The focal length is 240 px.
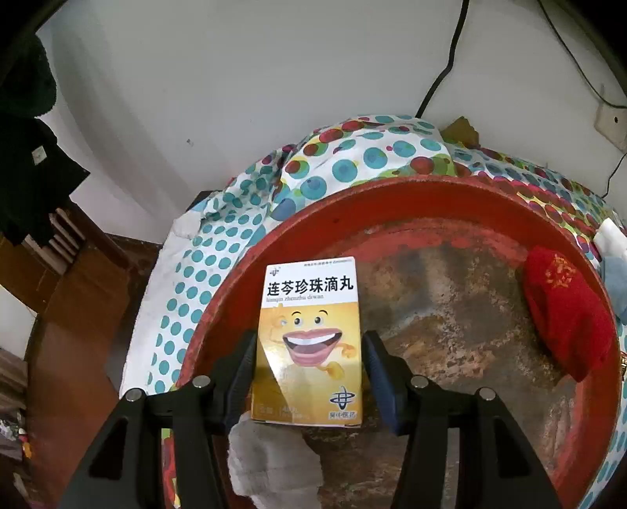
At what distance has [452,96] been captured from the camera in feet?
0.683

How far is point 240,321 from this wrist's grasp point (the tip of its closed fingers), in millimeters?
48

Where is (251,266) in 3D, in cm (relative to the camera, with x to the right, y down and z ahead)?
(-3.6, -0.3, 14.7)

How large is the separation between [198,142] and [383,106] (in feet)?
1.236

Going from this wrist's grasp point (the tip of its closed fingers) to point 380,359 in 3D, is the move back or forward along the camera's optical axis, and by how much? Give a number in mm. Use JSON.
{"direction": "back", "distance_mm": 40}

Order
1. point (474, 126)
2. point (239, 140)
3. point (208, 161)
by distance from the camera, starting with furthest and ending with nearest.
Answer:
point (208, 161) > point (239, 140) > point (474, 126)

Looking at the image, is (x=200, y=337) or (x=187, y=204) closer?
(x=200, y=337)

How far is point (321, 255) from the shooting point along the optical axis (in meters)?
0.183

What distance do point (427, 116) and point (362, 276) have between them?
0.262 meters

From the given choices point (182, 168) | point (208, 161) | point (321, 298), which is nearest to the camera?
point (321, 298)

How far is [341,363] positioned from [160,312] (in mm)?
391

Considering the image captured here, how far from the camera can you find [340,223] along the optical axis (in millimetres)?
177

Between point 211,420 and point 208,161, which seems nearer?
point 211,420

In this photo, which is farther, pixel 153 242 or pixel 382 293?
pixel 153 242

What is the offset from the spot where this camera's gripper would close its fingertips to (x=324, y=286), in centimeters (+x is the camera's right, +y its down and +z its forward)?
(0.8, -2.7, -0.7)

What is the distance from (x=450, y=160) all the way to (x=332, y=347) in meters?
0.227

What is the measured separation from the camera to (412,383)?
72mm

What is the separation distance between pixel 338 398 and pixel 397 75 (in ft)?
1.131

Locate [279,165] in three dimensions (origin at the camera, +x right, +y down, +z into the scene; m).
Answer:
(-0.050, -0.180, 0.380)

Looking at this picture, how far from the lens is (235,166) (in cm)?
45.9

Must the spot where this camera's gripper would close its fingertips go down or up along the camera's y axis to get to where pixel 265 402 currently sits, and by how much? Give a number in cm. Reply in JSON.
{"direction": "down", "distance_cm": 2.8}

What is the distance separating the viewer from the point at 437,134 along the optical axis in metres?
0.228

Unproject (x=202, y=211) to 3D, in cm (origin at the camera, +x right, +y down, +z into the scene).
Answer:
(-21.9, -12.1, 44.8)

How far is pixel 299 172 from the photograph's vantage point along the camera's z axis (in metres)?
0.249

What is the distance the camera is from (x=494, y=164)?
217 mm

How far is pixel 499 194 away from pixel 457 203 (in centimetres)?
4.0

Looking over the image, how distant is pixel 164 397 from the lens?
67 millimetres
